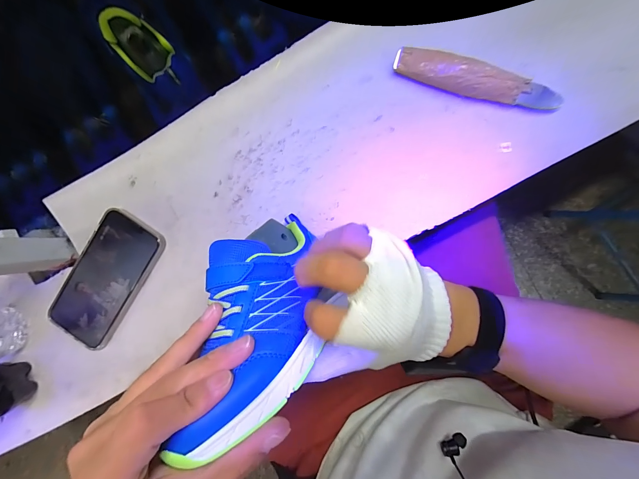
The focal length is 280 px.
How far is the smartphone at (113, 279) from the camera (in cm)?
33.6
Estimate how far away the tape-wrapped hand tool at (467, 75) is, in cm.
28.2
